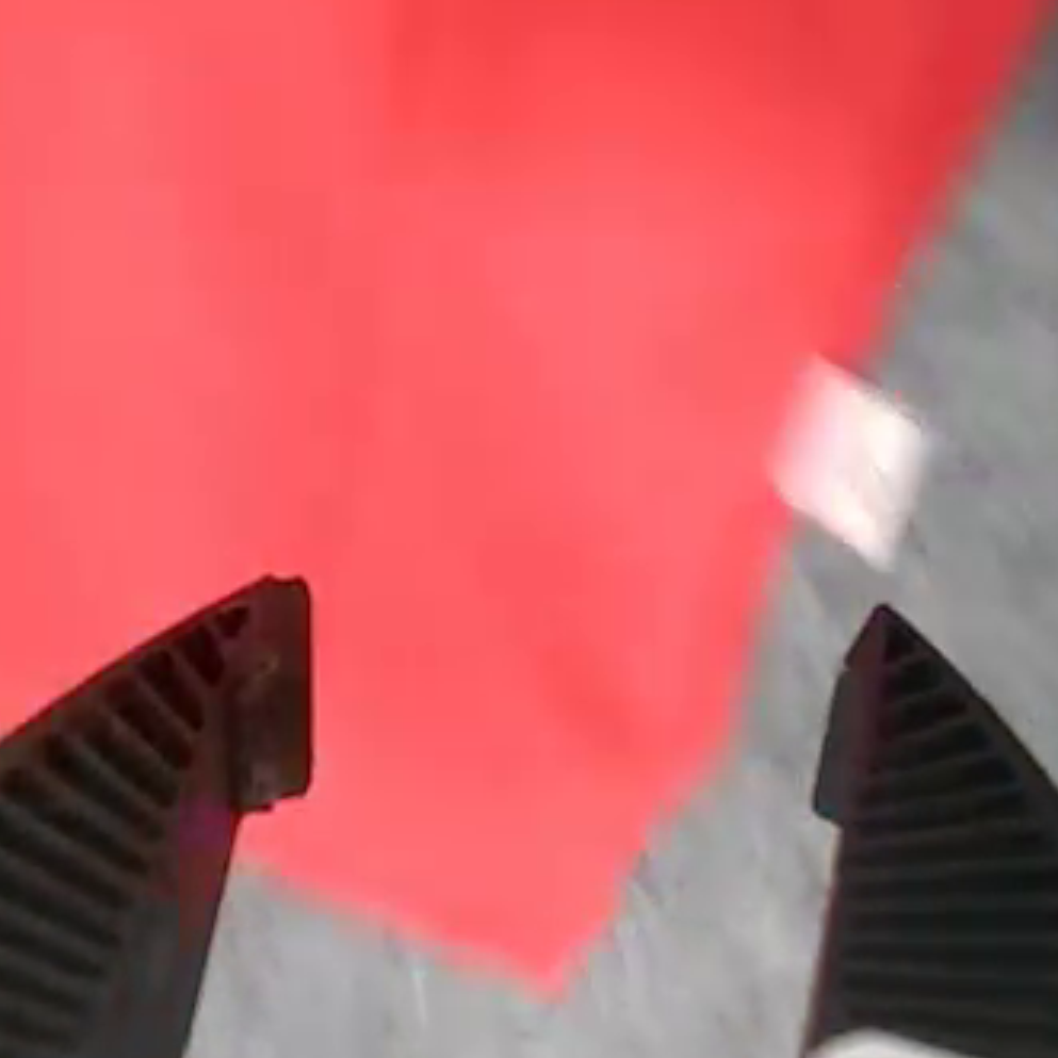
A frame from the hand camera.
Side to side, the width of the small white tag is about 1.9 cm.
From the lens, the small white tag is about 18.7 cm away.
